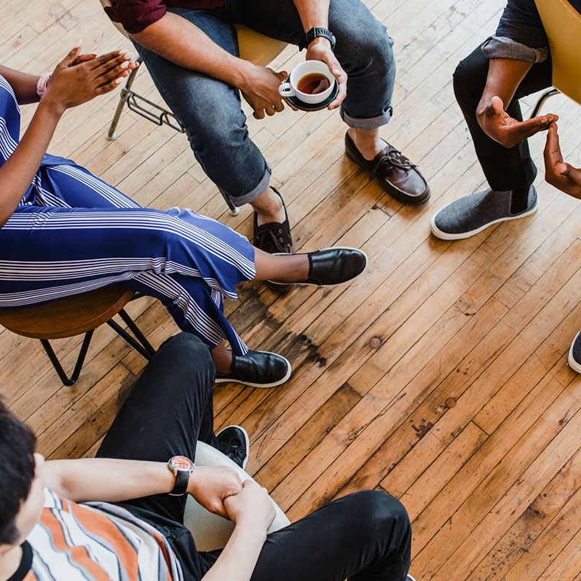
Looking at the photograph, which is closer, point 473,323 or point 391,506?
point 391,506

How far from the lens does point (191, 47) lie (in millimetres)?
1856

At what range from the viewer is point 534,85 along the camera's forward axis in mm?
1946

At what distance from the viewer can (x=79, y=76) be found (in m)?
1.57

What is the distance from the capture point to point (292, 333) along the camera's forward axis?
226cm

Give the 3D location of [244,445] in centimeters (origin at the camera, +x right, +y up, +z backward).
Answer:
(-14, -48, -206)

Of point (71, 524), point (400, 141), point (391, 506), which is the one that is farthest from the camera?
point (400, 141)

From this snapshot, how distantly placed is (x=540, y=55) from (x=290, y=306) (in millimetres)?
1096

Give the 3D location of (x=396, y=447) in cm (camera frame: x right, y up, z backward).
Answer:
(32, -48, -205)

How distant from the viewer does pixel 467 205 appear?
2.31 metres

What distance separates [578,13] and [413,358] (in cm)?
110

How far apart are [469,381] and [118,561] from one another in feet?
4.36

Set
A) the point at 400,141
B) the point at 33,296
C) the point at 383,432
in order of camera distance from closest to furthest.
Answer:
the point at 33,296 → the point at 383,432 → the point at 400,141

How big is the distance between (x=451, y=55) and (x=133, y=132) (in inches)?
52.0

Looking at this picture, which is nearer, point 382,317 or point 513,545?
point 513,545

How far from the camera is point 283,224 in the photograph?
232 centimetres

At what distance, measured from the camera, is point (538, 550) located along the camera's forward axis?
1893 mm

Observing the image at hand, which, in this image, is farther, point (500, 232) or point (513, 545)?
point (500, 232)

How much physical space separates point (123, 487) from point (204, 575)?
0.22 meters

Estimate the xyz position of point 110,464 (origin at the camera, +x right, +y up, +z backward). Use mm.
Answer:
(-345, -333, -1269)

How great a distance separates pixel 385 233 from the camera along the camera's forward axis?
239 cm

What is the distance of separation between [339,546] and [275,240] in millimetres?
1222

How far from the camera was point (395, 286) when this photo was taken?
2296 mm
